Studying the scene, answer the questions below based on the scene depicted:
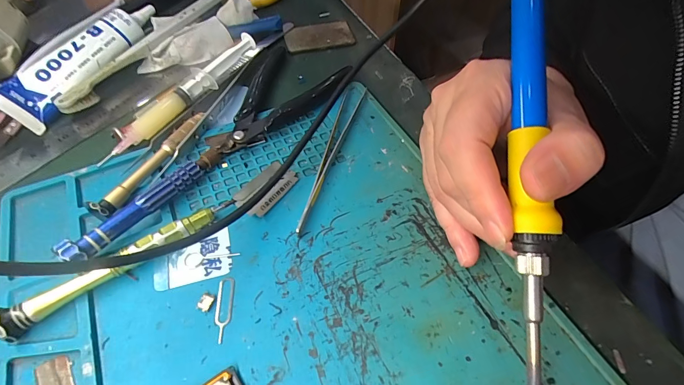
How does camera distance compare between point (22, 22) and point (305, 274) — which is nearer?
point (305, 274)

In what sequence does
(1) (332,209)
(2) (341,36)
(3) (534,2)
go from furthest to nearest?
(2) (341,36) > (1) (332,209) > (3) (534,2)

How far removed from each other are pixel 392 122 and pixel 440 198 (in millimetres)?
87

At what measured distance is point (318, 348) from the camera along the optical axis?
168 mm

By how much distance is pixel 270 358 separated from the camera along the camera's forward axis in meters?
0.17

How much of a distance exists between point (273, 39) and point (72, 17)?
0.19 meters

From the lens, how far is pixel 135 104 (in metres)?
0.27

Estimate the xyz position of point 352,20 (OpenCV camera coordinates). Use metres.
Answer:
(0.010, -0.166, 0.340)

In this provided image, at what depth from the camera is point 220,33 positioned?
310 millimetres

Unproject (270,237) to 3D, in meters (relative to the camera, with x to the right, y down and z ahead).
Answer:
(-0.041, 0.026, 0.202)

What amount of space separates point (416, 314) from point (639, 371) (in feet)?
0.34

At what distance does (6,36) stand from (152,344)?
28.7cm

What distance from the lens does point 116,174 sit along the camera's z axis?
0.23 meters

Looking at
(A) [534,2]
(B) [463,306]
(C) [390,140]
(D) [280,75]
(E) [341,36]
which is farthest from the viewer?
(E) [341,36]

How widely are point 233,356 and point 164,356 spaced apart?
3.2 centimetres

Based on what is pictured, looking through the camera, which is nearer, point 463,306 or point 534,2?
point 534,2

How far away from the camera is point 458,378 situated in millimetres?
161

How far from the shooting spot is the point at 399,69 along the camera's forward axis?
290 mm

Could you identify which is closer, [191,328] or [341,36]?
[191,328]

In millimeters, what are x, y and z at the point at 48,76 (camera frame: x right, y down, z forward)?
(-213, -84, 256)

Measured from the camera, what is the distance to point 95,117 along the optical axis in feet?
0.85

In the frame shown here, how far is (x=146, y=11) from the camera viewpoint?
0.961ft
